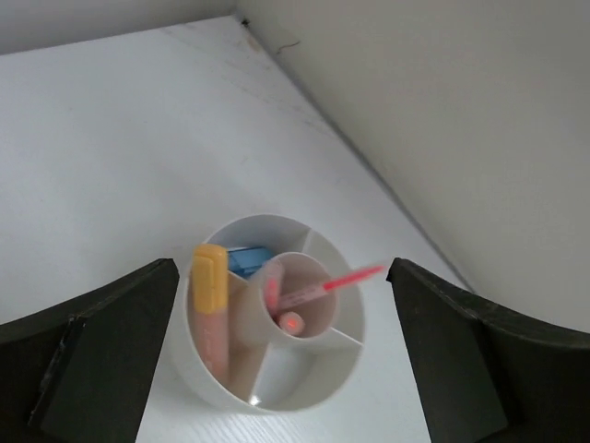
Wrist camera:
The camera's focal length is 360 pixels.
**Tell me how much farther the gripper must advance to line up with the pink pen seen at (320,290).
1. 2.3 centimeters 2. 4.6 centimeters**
2. 4.6 centimeters

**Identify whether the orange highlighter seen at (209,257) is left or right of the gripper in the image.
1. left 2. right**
1. left

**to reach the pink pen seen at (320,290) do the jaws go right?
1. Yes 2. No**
1. Yes

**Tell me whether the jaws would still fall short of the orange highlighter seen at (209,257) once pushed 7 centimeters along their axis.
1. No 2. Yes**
1. No

